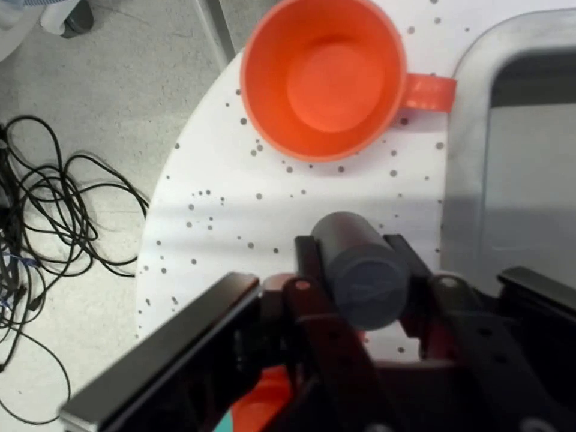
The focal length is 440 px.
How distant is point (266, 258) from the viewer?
22.2 centimetres

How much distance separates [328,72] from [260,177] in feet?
0.189

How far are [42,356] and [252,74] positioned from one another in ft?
3.780

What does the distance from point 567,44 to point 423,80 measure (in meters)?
0.055

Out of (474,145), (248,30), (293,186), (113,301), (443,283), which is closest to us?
(443,283)

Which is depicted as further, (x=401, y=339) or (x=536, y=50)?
(x=401, y=339)

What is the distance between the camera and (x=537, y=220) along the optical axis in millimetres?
216

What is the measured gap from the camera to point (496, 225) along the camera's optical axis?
0.723 feet

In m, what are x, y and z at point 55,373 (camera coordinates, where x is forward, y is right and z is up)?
(1.073, -0.572, -0.388)

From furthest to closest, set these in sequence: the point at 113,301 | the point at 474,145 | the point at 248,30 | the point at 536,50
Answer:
the point at 113,301 → the point at 248,30 → the point at 474,145 → the point at 536,50

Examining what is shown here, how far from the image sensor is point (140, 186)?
2.849ft

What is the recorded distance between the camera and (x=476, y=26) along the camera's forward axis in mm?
171

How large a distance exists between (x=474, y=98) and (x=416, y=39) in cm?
3.3

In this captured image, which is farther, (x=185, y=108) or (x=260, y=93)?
(x=185, y=108)

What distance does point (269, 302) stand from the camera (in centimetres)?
12.6

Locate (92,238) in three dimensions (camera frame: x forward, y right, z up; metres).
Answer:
(0.943, -0.423, -0.049)

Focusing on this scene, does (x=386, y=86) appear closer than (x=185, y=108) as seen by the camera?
Yes

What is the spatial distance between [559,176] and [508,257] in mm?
45

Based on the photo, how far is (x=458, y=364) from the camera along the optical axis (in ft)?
0.322

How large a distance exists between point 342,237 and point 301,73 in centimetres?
8.4

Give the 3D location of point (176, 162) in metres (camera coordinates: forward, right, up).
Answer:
(0.223, -0.057, 0.027)

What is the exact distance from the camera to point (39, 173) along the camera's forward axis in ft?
3.057

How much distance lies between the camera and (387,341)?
216 mm
